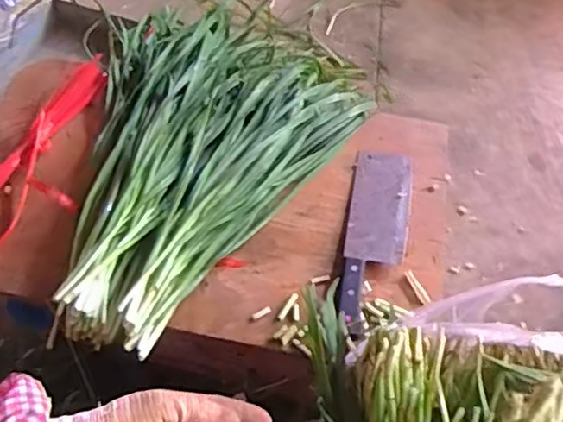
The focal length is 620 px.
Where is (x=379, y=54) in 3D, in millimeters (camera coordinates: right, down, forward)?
(221, -354, 1430)

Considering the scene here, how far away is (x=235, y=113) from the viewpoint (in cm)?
81.5

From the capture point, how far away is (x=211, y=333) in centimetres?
69.3

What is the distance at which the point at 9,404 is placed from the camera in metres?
0.374

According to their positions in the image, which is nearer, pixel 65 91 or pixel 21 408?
pixel 21 408

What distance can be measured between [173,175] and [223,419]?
358mm

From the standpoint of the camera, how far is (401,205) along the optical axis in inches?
31.36

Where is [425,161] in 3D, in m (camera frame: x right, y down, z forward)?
(0.192, -0.066, 0.850)

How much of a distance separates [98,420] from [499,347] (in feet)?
1.280

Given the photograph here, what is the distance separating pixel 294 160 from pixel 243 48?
0.704ft

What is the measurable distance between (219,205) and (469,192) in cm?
65.7

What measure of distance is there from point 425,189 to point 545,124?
25.76 inches

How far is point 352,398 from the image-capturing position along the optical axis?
0.566 metres

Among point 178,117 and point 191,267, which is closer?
point 191,267

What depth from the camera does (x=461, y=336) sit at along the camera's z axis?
24.72 inches

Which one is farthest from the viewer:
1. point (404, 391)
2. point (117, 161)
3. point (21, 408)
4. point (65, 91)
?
point (65, 91)

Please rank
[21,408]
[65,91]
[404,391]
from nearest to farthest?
[21,408] < [404,391] < [65,91]

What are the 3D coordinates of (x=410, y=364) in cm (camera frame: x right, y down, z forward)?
(11.4, 13.6, 56.1)

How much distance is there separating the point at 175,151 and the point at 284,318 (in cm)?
23.9

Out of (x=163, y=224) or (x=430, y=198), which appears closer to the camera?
(x=163, y=224)

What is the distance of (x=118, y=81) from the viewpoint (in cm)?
87.2

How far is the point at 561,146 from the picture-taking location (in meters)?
1.311

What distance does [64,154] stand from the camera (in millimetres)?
820
